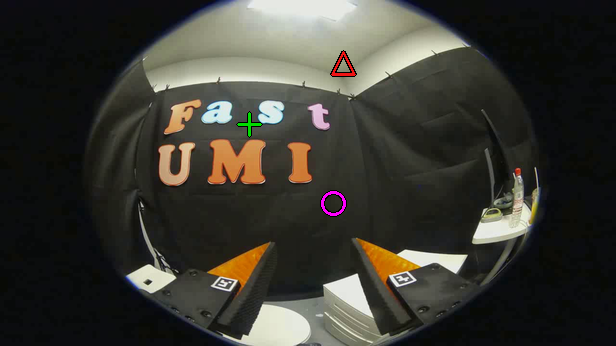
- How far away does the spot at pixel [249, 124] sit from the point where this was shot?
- 1.079 metres
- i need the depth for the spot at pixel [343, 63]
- 1.978 metres
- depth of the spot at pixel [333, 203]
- 1.203 metres
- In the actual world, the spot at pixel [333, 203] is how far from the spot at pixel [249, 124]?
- 0.963 metres
